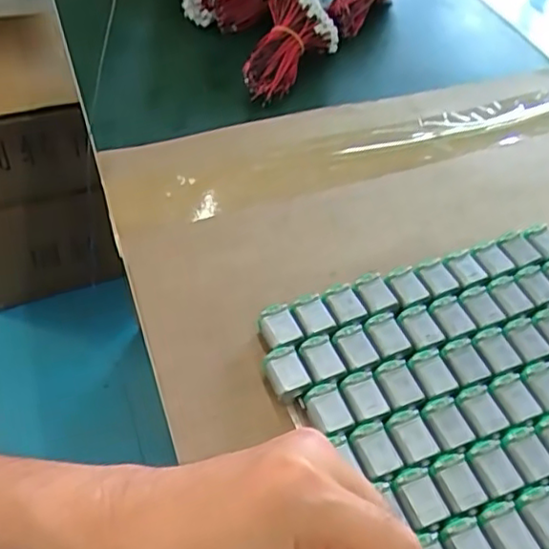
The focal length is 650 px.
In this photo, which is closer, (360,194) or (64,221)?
(360,194)

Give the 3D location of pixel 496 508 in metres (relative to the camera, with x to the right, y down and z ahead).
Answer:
(0.098, 0.103, 0.288)

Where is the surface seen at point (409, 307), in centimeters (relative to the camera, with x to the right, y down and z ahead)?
(7.4, 1.8, 35.9)

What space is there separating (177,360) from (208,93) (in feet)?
0.89

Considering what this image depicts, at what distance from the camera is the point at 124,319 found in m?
1.29

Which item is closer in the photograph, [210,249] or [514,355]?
[514,355]

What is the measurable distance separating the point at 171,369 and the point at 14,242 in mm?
902

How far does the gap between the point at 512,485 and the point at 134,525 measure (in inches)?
6.66

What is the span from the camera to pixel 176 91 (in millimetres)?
535

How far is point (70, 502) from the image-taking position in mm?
253

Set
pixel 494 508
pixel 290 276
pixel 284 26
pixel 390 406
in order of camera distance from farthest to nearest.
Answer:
1. pixel 284 26
2. pixel 290 276
3. pixel 390 406
4. pixel 494 508

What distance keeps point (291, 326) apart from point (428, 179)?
16.7 centimetres

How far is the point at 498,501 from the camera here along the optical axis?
0.29 metres

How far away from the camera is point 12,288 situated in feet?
4.13

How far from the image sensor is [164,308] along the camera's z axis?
373 millimetres

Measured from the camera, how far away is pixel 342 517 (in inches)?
8.43

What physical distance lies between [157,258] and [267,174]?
0.11 metres

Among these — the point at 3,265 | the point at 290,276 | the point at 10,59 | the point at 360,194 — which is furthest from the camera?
the point at 3,265

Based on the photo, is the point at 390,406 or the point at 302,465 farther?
the point at 390,406

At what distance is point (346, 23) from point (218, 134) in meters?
0.17

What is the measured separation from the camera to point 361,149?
0.47 meters

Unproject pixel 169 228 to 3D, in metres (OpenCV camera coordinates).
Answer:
(-0.067, -0.029, 0.414)

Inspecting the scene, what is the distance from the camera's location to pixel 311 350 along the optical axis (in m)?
0.34
